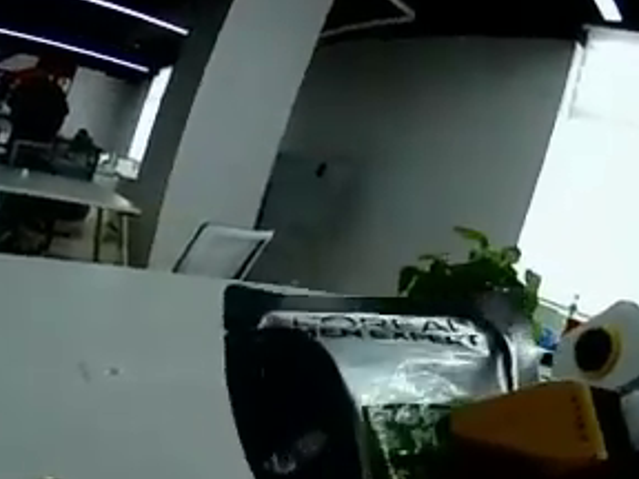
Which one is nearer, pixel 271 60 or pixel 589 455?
pixel 589 455

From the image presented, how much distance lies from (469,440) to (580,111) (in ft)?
9.657

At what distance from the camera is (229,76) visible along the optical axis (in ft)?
9.577

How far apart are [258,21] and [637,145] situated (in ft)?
8.147

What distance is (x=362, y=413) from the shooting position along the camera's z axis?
0.107m

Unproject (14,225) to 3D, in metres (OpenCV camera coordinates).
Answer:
(-2.420, -0.214, 3.137)

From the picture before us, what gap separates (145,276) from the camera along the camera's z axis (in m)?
1.122

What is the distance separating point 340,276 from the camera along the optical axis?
3481mm

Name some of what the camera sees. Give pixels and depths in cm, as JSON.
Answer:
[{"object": "dark pouch", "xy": [376, 449], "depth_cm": 10.2}]

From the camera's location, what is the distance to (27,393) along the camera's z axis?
1.500 ft

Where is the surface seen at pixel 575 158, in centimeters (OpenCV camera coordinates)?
(148.1, -52.9, 244.9)

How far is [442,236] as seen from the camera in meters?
2.939

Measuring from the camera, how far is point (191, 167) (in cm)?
293.5

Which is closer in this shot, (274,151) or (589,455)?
(589,455)

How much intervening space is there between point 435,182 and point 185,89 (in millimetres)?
1796

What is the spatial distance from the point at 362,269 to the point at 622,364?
3165 millimetres

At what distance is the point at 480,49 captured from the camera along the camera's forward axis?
302.9 centimetres

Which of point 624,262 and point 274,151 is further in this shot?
point 274,151
